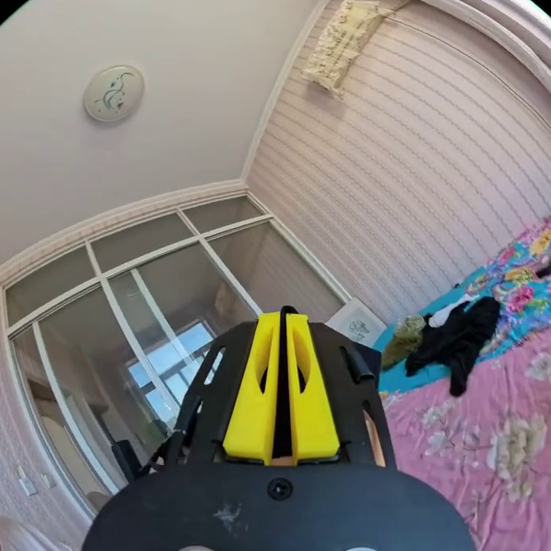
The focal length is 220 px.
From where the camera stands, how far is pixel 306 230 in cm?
247.7

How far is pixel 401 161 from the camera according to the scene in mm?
1532

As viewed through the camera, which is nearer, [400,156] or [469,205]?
[469,205]

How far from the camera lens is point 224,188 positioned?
2635 mm

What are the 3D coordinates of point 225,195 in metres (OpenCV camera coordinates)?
(-0.610, -0.986, 2.668)

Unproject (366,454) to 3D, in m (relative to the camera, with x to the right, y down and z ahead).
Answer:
(0.027, 0.050, 0.047)

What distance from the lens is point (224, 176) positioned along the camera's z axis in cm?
258.2

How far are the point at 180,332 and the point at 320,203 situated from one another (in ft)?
5.873

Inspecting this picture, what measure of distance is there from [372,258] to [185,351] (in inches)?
72.57

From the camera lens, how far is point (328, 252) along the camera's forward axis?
237.6 centimetres

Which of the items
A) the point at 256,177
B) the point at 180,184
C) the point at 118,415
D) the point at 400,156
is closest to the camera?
the point at 118,415

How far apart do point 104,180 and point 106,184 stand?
52 mm

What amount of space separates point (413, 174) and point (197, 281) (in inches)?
80.35

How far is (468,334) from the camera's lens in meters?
0.763

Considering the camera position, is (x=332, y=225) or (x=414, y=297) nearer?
(x=414, y=297)

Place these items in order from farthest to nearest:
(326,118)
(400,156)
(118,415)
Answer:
(326,118), (400,156), (118,415)

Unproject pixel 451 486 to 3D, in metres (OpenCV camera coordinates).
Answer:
(0.449, 0.500, 0.277)

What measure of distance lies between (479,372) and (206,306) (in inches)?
73.94

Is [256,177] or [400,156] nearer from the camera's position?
[400,156]

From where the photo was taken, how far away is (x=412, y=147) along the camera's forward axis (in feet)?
4.687

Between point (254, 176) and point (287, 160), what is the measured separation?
551mm

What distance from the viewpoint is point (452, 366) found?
2.293 feet

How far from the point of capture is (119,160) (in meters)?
1.561
